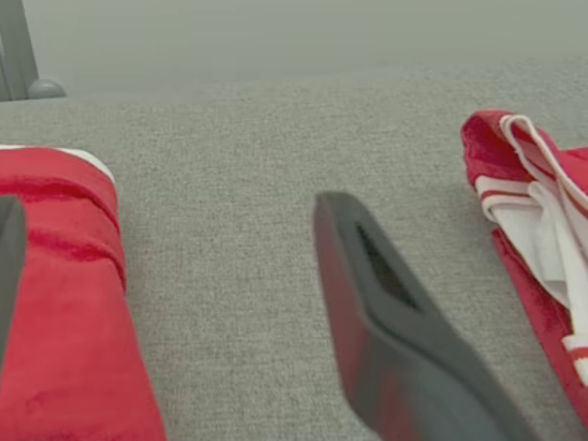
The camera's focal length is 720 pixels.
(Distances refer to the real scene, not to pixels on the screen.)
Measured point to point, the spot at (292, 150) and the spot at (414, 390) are 11.8 inches apart.
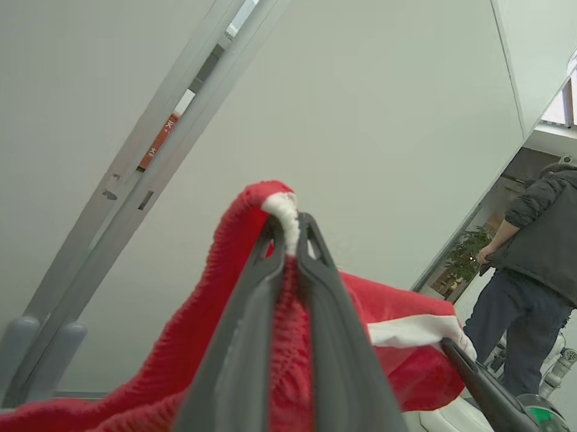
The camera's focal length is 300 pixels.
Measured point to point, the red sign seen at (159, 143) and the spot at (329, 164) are 12.9 inches apart.
